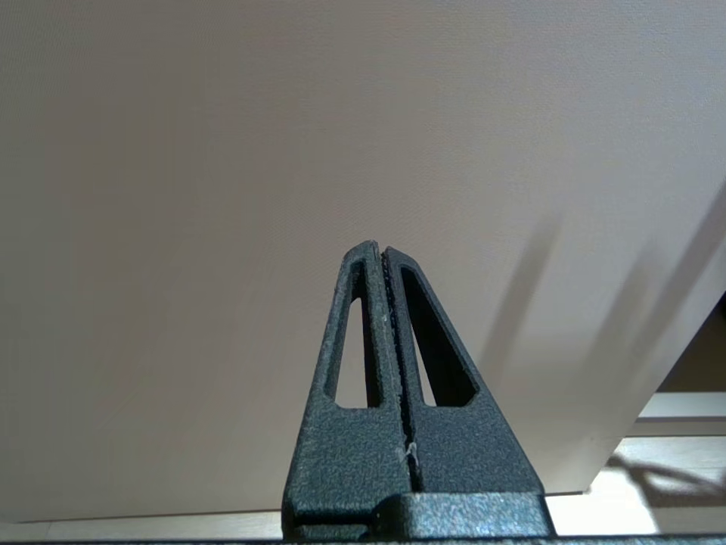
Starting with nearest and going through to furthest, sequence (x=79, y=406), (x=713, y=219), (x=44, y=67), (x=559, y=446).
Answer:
(x=44, y=67) < (x=713, y=219) < (x=79, y=406) < (x=559, y=446)

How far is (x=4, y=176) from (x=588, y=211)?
19.57 inches

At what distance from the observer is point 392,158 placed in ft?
1.317

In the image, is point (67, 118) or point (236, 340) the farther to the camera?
point (236, 340)

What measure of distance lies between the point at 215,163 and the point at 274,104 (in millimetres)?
69

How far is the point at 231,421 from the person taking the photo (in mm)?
626

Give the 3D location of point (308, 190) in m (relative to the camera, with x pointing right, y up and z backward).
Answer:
(-0.047, 0.069, -0.415)

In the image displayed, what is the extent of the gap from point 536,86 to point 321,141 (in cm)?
16.5

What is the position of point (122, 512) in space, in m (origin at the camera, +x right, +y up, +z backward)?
(-0.398, -0.396, -0.785)

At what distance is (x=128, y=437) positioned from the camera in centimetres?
64.0

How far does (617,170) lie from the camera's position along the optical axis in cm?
42.2

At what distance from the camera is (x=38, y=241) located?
428 millimetres

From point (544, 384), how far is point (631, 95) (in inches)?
13.99

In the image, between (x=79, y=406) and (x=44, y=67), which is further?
(x=79, y=406)

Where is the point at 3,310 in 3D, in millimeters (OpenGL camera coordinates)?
(-367, -39, -479)

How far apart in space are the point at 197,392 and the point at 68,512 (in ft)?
1.396

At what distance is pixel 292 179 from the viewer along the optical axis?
406 millimetres

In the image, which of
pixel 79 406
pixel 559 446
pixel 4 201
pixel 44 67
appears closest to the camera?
pixel 44 67

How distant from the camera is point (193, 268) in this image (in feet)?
1.509

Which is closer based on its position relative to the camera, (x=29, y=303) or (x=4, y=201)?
(x=4, y=201)

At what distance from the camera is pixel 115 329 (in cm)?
50.6

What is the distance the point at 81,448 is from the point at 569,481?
0.731 meters

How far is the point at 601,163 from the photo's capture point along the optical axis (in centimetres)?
41.7
